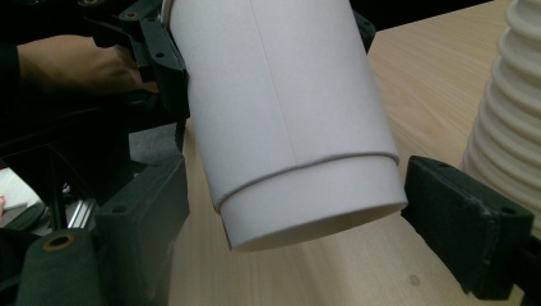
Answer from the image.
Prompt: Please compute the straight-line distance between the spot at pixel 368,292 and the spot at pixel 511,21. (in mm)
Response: Roughly 150 mm in a straight line.

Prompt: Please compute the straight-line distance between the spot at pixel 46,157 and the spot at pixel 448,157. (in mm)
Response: Roughly 1355 mm in a straight line.

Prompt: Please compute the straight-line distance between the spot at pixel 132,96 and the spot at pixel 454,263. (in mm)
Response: Roughly 343 mm in a straight line.

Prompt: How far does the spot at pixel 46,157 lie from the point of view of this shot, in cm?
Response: 109.8 cm from the camera.

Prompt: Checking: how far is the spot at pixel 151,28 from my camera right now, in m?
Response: I'd estimate 0.089 m.

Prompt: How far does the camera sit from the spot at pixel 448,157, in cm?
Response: It's 22.9 cm away.

